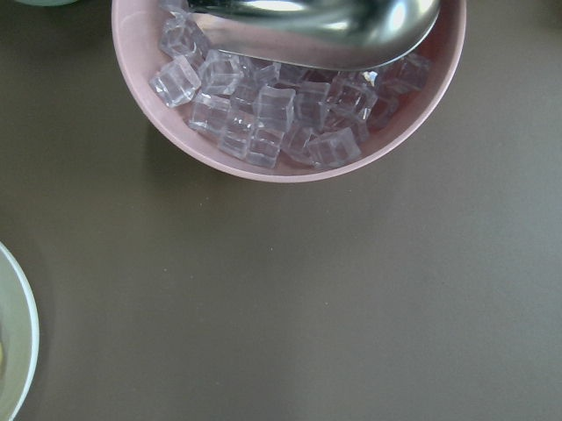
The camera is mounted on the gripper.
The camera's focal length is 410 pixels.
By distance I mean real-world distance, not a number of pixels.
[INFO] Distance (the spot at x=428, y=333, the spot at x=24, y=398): 303 millimetres
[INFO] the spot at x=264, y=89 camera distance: 262 millimetres
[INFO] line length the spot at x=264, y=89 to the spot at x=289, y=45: 37 millimetres
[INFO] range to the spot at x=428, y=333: 299 millimetres
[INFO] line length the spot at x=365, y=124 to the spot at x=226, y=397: 221 millimetres
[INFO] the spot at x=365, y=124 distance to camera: 262 millimetres
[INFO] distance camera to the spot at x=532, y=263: 300 millimetres
